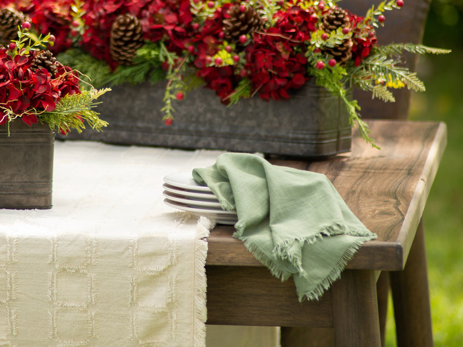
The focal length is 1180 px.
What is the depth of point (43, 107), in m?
1.483
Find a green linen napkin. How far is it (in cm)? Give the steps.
Location: (287, 218)
Edge pixels: (216, 162), (344, 266)
Apparent size = sqrt((344 - 216)^2 + (266 - 162)^2) = 165 px
Actual size: about 19.8 cm
Depth = focal length * actual size / apparent size = 1180 * 19.8 / 165 = 141.6 cm
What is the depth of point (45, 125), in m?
1.497
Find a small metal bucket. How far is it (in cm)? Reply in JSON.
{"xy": [7, 168], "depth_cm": 150.0}
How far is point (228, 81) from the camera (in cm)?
178.6
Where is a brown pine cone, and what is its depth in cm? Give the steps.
Location: (333, 25)
Edge pixels: (334, 7), (341, 62)
Apparent size = sqrt((341 - 334)^2 + (62 - 7)^2) = 55 px
Actual size: about 8.1 cm
Depth = focal length * actual size / apparent size = 1180 * 8.1 / 55 = 173.8 cm
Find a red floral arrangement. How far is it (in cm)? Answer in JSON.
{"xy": [198, 33], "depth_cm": 180.7}
